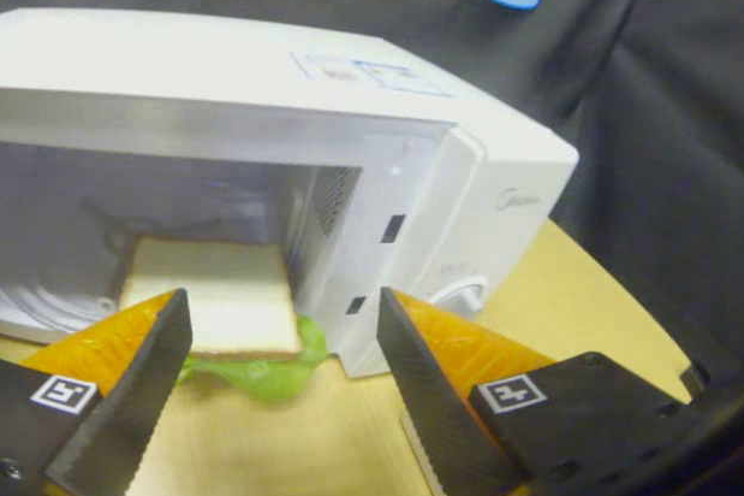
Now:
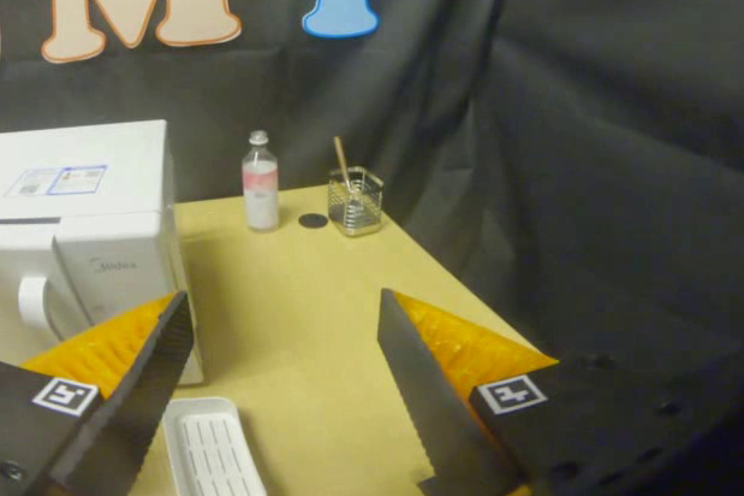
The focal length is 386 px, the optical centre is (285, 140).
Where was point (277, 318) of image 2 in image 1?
hidden
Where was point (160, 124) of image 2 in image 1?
[383, 41]
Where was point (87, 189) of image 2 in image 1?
[433, 91]
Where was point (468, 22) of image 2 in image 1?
[601, 22]
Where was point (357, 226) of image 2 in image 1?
hidden
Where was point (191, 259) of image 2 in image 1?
hidden
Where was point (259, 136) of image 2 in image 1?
hidden
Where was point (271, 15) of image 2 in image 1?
out of view
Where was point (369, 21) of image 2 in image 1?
out of view
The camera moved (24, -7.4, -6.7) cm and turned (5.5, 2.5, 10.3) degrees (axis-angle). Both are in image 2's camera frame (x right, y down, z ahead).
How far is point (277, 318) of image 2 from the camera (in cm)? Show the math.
Match in image 1: hidden, so can't triangulate
Estimated depth ≈ 45.8 cm
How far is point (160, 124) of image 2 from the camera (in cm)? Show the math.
Match in image 1: (383, 41)
Lens distortion: too large to triangulate
Estimated depth ≈ 48.7 cm
